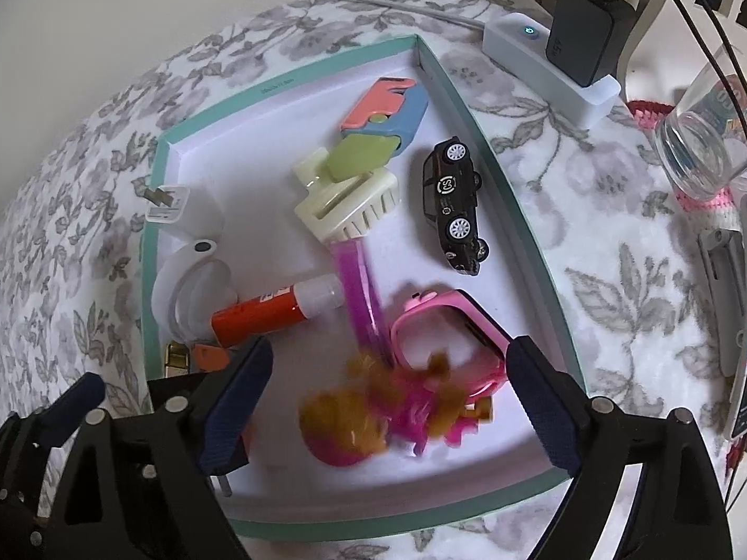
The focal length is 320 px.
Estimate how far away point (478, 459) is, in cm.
13.6
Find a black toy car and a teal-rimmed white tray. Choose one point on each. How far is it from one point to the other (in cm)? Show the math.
Black toy car: pixel (454, 207), depth ~ 15.2 cm
Teal-rimmed white tray: pixel (286, 81), depth ~ 22.1 cm
Gap in the image plane ~ 15.7 cm
Depth gap = 22.1 - 15.2 = 6.9 cm
Straight-line distance = sqrt(gap in the image plane**2 + depth gap**2) = sqrt(15.7**2 + 6.9**2) = 17.1 cm
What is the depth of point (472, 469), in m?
0.134
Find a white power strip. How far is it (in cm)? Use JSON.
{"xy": [548, 68], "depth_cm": 18.6}
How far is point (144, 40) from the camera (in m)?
0.302
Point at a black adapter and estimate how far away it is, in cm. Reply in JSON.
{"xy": [588, 34], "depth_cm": 13.7}
